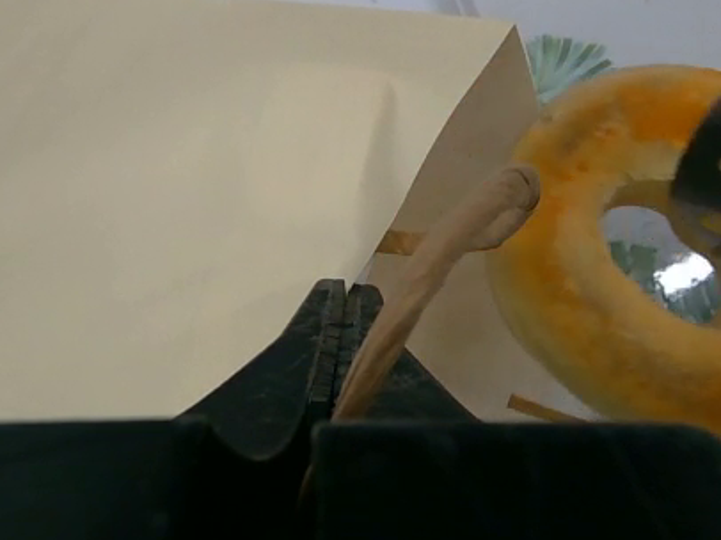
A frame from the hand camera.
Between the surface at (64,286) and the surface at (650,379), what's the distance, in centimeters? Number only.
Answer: 17
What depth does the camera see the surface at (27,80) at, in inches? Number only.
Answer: 10
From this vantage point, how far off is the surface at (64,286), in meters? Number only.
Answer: 0.22
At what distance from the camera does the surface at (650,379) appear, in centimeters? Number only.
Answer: 15
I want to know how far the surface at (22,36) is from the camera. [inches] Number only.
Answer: 10
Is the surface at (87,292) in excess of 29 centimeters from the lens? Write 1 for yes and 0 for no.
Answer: 0
